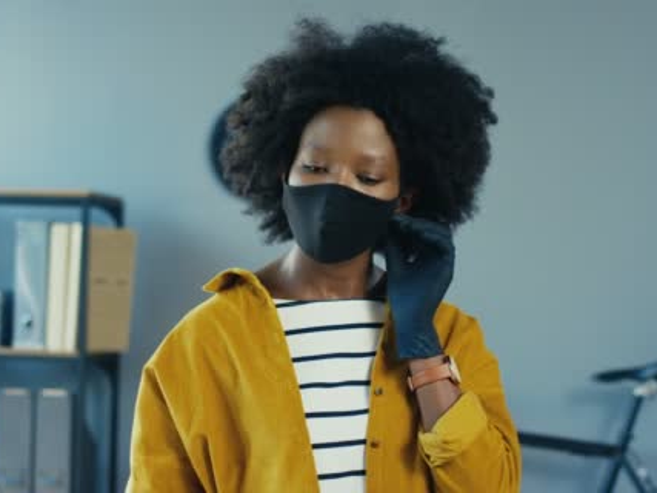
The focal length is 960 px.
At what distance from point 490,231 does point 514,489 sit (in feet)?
5.82

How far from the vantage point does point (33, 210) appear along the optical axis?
3.03 metres

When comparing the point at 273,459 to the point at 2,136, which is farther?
the point at 2,136

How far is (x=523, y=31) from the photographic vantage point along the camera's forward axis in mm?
2779

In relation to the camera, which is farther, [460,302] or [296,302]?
[460,302]

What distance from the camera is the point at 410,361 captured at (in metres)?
1.03

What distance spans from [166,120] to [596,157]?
1.28 metres

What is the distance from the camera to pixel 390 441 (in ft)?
3.40

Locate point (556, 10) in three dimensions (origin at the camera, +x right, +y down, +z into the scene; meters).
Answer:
(0.66, -0.68, 2.77)

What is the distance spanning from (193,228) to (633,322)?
4.34 feet

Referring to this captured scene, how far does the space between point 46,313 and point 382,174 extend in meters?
1.87

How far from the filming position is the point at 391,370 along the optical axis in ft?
3.50

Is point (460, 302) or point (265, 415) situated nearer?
point (265, 415)

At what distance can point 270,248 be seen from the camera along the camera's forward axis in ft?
9.51

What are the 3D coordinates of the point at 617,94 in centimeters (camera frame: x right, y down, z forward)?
(82, -43, 273)

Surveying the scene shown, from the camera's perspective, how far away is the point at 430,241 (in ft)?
3.53

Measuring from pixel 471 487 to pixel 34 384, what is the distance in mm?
2284

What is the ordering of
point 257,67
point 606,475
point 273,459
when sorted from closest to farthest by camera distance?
point 273,459, point 257,67, point 606,475

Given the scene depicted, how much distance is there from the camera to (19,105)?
3.02 m

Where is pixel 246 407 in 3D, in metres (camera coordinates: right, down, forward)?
(-0.09, 0.17, 1.02)

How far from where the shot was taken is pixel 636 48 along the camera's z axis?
273cm

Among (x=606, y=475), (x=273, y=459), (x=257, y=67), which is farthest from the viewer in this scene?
(x=606, y=475)

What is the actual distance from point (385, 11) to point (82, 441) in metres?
1.51
